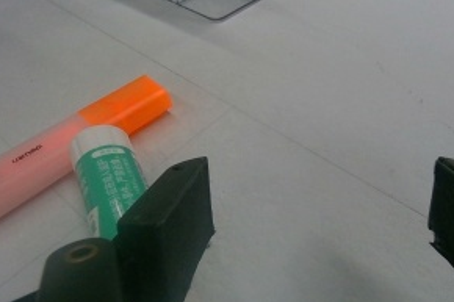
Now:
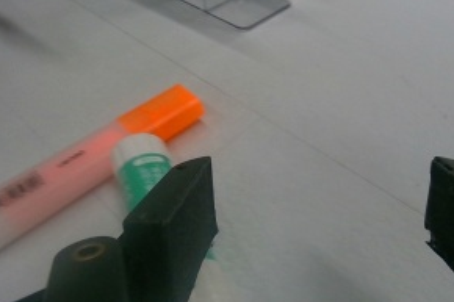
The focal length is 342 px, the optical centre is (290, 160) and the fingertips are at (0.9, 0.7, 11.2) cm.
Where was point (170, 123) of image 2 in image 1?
[136, 115]
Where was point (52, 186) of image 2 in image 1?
[6, 183]
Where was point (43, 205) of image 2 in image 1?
out of view
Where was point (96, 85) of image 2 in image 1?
[60, 79]
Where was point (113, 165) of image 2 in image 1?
[71, 158]
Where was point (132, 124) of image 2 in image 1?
[93, 116]
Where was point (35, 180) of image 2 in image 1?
out of view
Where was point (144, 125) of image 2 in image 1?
[107, 117]
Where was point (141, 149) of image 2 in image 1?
[101, 141]
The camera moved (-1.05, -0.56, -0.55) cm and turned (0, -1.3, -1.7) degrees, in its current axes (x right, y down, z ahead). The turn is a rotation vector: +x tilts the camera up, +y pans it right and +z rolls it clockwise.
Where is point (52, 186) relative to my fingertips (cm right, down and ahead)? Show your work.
Match in image 1: (6, 183)
Lens distortion: small
Corrected for the turn = (6, 183) rotated by (0, 1.3, 1.7) degrees = (18, 174)
Parallax in x = 18 - 52 = -34 px
Pixels from centre = 18 - 290 = -272 px
Depth = (focal length * move right - pixels from centre * move ahead) / parallax = (342 * (-1.05) - (-272) * (-0.55)) / (-34) = (-359.1 - 149.6) / (-34) = -508.7 / (-34) = 15.0 cm
Right of the camera ≈ -10.6 cm
Down from the camera ≈ 1.2 cm
Offset = (right, down, depth) - fingertips = (-10.6, 1.2, 15.0) - (0.9, 0.7, 11.2) = (-11.5, 0.5, 3.8) cm
Is that point where the fingertips would close? no
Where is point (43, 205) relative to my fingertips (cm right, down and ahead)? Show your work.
Match in image 1: out of view, so can't triangulate
Depth ≈ 14.7 cm
Right of the camera ≈ -10.8 cm
Down from the camera ≈ 2.0 cm
Offset = (right, down, depth) - fingertips = (-10.8, 2.0, 14.7) - (0.9, 0.7, 11.2) = (-11.7, 1.3, 3.5) cm
Is that point where the fingertips would close? no
